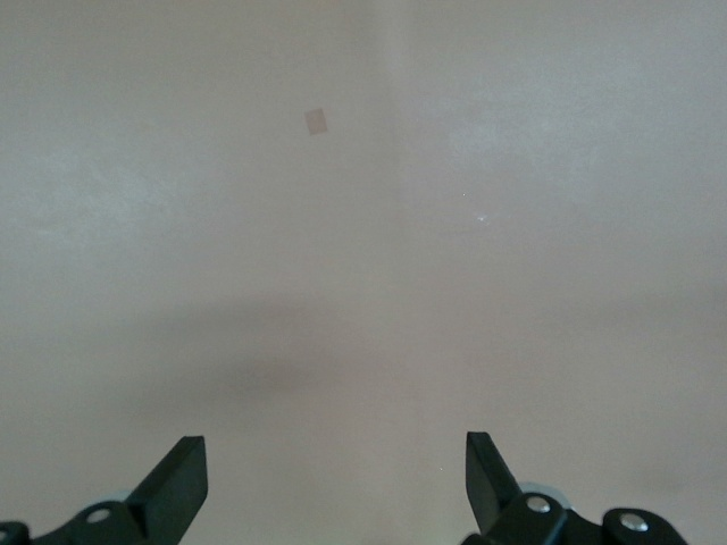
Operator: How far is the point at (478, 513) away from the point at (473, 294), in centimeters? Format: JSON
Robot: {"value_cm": 47.2}
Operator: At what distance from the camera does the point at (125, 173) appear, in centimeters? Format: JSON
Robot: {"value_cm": 57.6}
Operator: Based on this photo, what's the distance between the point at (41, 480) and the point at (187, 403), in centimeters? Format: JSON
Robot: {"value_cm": 26.2}
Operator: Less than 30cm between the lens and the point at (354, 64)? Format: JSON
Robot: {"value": false}
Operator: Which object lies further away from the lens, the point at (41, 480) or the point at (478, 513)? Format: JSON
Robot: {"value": "point at (41, 480)"}
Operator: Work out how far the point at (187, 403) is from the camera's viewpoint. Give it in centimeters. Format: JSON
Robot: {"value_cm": 62.8}
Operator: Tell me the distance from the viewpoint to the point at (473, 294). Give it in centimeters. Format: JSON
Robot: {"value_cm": 59.2}
